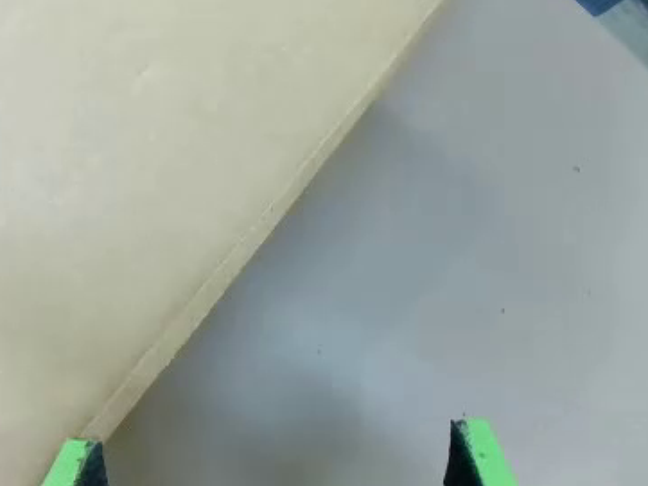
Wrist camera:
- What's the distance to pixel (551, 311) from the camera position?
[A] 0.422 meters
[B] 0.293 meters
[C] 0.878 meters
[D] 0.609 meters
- [B] 0.293 meters
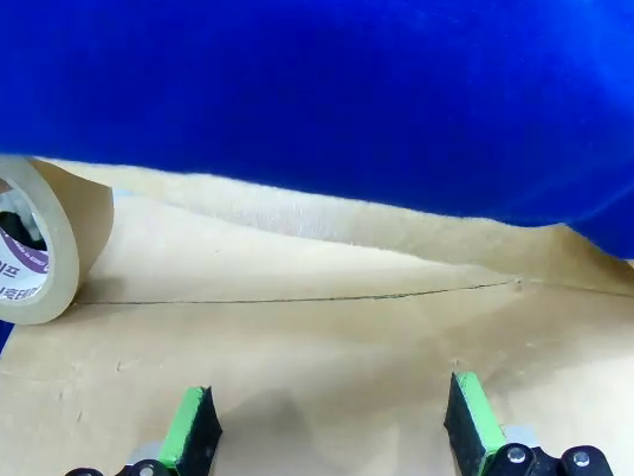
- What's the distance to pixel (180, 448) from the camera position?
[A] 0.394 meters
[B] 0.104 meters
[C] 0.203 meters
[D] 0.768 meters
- [B] 0.104 meters
